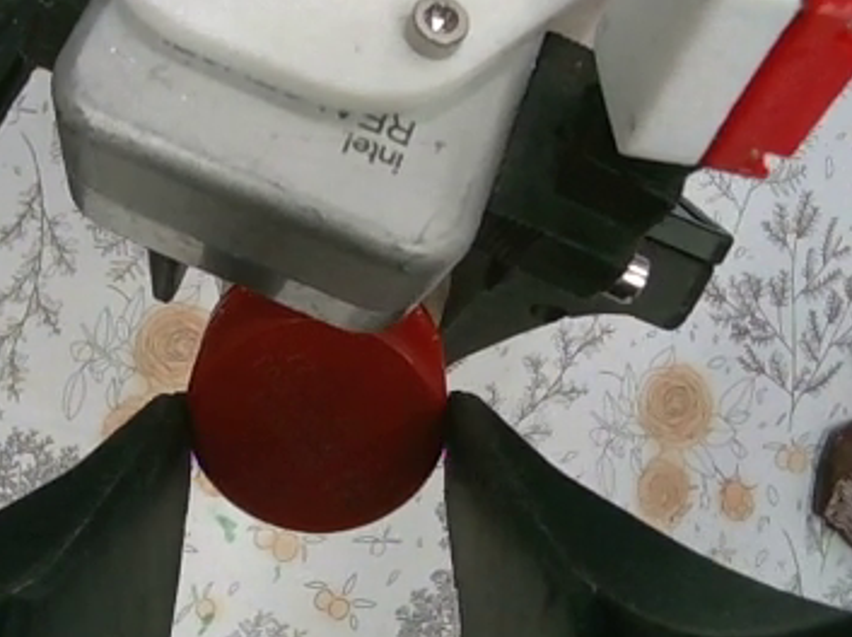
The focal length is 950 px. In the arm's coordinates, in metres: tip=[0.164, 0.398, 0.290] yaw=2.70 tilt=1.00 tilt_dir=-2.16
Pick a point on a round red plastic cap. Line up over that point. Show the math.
Round red plastic cap: at (317, 418)
Where the gripper would land: (317, 417)
Gap right in the picture ≈ -0.002 m
Gap up in the picture ≈ 0.000 m
Picture right, in the arm's axes = (cos(yaw), sin(yaw)) = (cos(2.70), sin(2.70)) = (-0.904, 0.427)
Picture up, in the arm's axes = (-sin(yaw), cos(yaw)) = (-0.427, -0.904)
Move = gap right × picture right + gap up × picture up = -0.002 × (-0.904, 0.427) + 0.000 × (-0.427, -0.904) = (0.002, -0.001) m
Goal = tip + move = (0.164, 0.398) + (0.002, -0.001) = (0.166, 0.397) m
Distance to move = √(0.002² + (-0.001)²) = 0.002 m
Lined up to begin with (within 0.02 m)? 0.002 < 0.02, so yes
